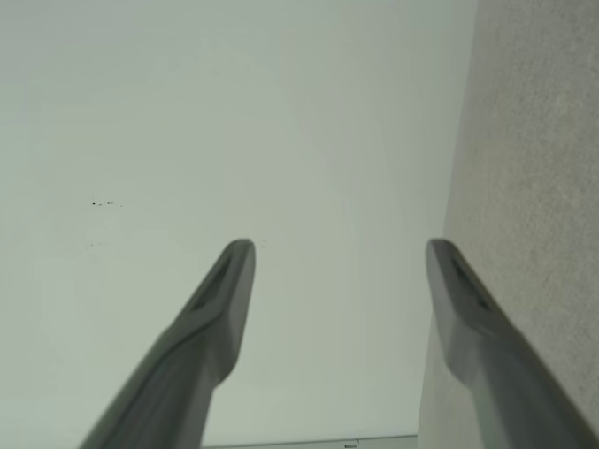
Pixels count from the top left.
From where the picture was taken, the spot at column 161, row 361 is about 8 centimeters away.
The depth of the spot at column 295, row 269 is 77 centimeters.
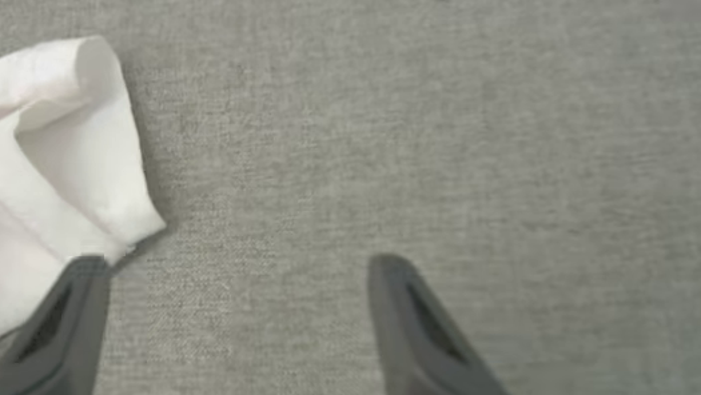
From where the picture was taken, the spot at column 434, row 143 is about 18 centimeters away.
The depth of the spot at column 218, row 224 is 17 centimeters.
